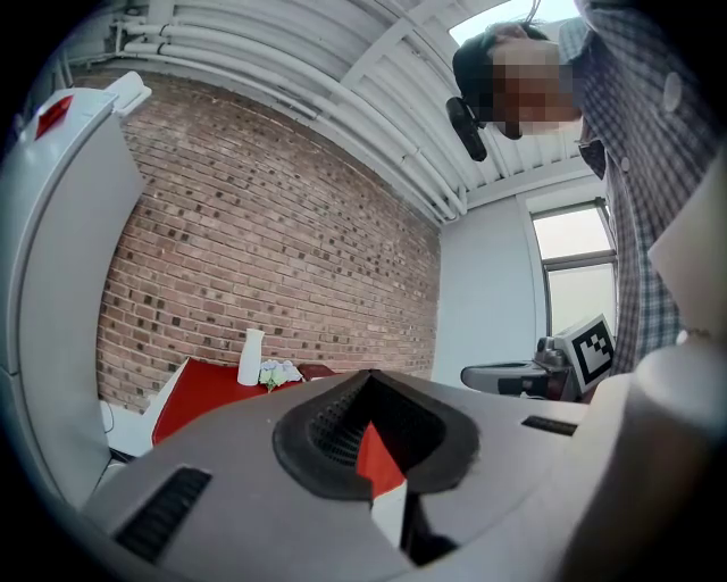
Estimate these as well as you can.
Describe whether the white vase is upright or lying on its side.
The white vase is standing upright.

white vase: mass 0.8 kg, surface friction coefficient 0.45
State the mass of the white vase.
0.8 kg

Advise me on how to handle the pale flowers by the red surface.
Lift them gently, without crushing the petals.

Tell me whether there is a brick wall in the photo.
Yes, there is a brick wall in the background.

How much distance separates the camera from the white vase at pixel (250, 356)?
0.62m

Estimate the distance that separates the point at (209, 284) and the white vase at pixel (250, 356).
0.43m

